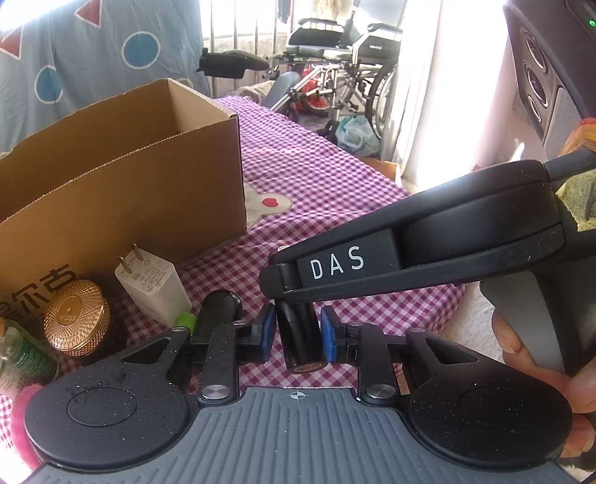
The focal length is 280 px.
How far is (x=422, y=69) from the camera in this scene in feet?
2.661

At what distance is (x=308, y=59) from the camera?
1130 millimetres

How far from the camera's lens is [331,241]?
0.230 ft

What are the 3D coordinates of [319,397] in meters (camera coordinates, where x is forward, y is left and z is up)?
(0.061, -0.005, -0.037)

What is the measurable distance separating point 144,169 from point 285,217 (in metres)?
0.139

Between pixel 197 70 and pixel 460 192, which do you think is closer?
pixel 460 192

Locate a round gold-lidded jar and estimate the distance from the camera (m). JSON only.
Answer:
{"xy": [76, 317], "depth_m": 0.129}

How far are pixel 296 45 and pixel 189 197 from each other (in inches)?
54.89

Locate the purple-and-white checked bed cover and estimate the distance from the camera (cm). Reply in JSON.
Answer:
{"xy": [335, 179], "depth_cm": 30.7}

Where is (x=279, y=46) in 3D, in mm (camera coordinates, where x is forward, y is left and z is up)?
(1447, 123, 1265)

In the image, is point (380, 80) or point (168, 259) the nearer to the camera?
point (168, 259)

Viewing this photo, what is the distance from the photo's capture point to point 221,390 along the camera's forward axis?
0.204 feet

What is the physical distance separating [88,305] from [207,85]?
155.4 centimetres

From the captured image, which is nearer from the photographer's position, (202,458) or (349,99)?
(202,458)

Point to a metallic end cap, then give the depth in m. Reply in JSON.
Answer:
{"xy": [301, 337], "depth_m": 0.113}

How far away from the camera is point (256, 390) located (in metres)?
0.063

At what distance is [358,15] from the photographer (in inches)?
44.63

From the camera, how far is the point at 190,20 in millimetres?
998

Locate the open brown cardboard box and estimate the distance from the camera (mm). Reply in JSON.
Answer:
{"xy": [123, 179], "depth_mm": 140}

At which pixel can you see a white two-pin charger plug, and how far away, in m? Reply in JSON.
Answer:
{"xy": [151, 285], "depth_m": 0.149}

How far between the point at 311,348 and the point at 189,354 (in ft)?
0.165

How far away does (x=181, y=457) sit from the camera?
0.039 meters
